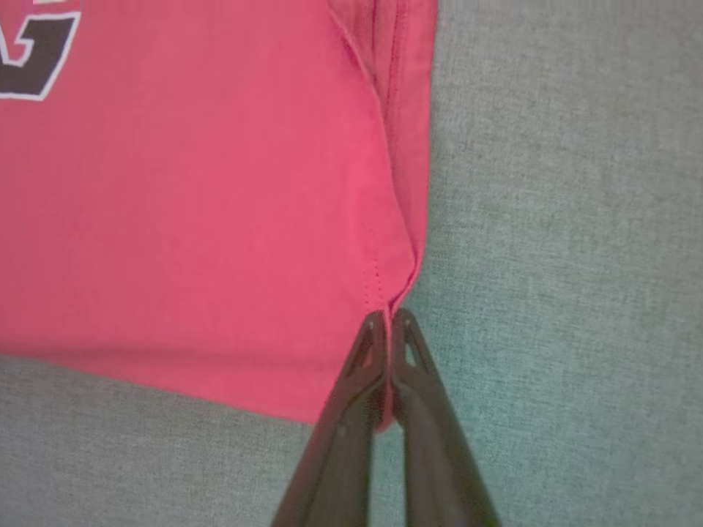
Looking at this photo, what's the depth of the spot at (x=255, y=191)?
Looks like 14.3cm.

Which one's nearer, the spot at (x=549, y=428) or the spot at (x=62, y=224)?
The spot at (x=549, y=428) is the nearer one.

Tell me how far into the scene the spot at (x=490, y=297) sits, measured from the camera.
13.5cm from the camera.

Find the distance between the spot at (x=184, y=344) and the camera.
Close to 14.4cm.

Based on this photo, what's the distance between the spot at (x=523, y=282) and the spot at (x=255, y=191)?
Approximately 10.9cm.

